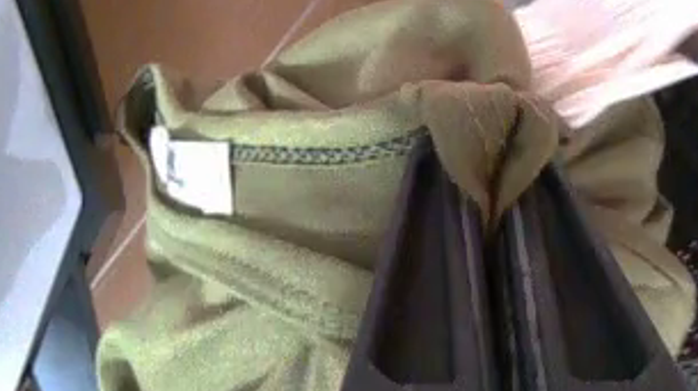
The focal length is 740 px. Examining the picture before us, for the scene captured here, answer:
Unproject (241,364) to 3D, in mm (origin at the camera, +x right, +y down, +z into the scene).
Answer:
(-22, 35, 156)

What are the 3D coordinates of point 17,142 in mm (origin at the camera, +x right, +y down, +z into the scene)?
(-145, -23, 343)

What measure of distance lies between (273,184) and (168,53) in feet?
1.576

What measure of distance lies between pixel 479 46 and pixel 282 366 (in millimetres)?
77

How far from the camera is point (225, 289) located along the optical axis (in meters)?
0.161

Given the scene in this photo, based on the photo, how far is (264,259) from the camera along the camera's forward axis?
0.149 m

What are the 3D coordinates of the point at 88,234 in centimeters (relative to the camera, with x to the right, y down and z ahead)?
(-12.4, 1.9, 37.2)

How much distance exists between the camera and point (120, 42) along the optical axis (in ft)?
1.952

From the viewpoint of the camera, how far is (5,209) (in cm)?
35.6

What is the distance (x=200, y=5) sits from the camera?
1.905ft

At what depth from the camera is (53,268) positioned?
370 mm

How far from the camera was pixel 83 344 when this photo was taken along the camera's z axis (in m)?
0.402

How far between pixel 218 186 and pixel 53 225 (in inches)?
9.20

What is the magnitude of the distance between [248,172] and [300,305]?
0.094 feet

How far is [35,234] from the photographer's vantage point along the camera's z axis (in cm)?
36.2

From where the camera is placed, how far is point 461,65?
0.155 m

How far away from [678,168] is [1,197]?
0.517 meters
